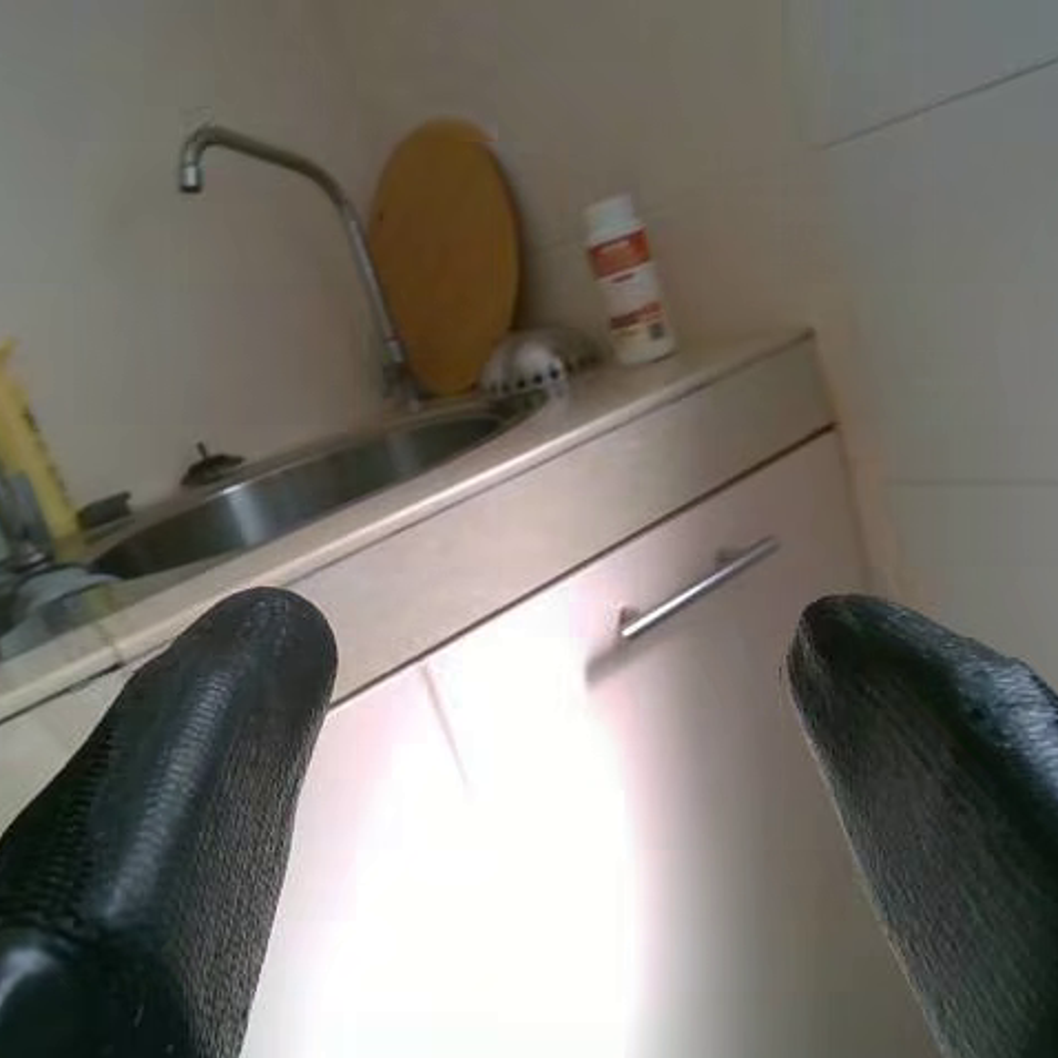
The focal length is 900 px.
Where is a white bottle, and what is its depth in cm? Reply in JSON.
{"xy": [618, 244], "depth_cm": 75.9}
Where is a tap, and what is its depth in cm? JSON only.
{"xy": [204, 138], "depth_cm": 88.0}
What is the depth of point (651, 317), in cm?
76.8
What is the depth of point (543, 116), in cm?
84.6
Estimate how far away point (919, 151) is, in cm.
58.8
